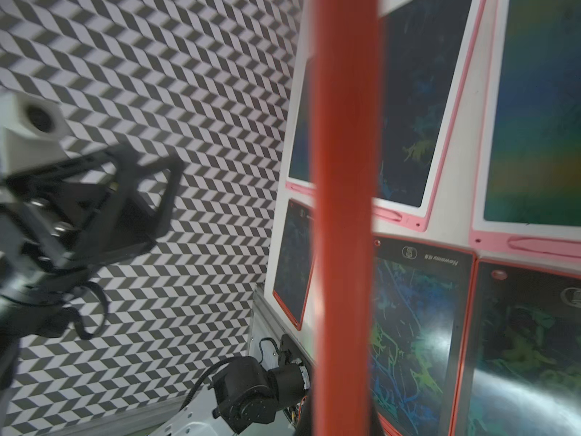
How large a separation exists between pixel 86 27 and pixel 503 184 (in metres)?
0.639

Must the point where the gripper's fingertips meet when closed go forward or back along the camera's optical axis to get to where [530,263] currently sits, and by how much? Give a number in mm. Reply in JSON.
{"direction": "forward", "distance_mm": 71}

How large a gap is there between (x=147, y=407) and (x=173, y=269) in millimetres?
572

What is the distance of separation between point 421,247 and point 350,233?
0.217 m

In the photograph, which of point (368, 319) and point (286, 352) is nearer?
point (368, 319)

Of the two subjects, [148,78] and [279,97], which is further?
[279,97]

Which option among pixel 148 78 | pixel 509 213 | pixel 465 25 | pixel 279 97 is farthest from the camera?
pixel 279 97

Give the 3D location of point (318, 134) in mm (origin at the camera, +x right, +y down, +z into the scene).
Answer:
(8, -21, 65)

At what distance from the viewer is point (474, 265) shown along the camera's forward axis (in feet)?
0.648

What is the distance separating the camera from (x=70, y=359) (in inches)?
21.70

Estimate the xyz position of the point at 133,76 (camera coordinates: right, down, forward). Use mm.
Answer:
(-289, -247, 495)

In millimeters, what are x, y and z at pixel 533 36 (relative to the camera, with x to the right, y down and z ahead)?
(186, -130, 170)

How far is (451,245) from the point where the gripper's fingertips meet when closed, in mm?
190

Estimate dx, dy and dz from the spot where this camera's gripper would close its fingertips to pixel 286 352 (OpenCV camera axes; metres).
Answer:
(-0.016, 0.188, 0.372)

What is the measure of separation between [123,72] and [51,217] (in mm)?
410

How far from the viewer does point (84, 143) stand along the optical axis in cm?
48.8

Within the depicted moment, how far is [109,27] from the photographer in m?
0.465

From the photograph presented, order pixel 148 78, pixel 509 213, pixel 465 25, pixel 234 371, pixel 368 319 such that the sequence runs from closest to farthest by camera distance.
pixel 368 319, pixel 509 213, pixel 465 25, pixel 234 371, pixel 148 78

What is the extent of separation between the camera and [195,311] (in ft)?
2.123

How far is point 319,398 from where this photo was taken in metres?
0.070

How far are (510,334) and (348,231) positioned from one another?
0.678ft

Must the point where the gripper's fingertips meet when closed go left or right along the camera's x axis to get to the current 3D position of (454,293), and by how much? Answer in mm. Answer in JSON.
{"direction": "right", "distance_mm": 142}

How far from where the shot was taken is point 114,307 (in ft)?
1.852

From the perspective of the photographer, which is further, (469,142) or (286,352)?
(286,352)

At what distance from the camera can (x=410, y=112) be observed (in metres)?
0.260

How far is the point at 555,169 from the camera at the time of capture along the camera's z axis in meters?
0.154

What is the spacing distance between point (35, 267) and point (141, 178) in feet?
0.293
